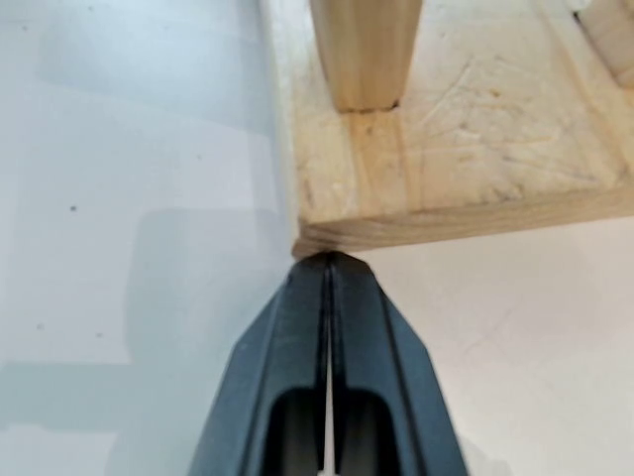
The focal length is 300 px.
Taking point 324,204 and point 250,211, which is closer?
point 324,204

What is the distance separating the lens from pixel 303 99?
0.082 metres

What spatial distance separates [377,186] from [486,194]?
0.090ft

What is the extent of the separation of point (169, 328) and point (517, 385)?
0.353 feet

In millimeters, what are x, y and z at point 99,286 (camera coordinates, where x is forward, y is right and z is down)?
(90, -67, 10)

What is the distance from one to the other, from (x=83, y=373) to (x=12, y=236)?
1.94 inches

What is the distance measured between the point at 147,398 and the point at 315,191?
0.235 ft

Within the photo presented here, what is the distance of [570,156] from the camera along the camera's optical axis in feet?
0.261

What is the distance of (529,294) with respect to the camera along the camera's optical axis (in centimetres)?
10.2

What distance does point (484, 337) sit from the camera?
0.319 ft

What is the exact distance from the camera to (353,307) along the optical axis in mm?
66

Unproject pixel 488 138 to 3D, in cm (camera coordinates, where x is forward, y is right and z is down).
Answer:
(8.1, 4.4, -3.0)

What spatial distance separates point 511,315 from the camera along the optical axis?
100 millimetres

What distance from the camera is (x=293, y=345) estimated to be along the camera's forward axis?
0.062 meters

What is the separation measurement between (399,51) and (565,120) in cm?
5.4

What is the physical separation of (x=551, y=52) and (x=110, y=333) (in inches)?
6.17

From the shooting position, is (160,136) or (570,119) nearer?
(570,119)

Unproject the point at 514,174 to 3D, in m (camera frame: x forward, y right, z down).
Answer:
(0.078, 0.049, -0.020)

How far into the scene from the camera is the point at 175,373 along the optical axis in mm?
84

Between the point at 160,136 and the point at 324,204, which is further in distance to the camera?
the point at 160,136

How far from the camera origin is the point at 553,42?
0.307 feet
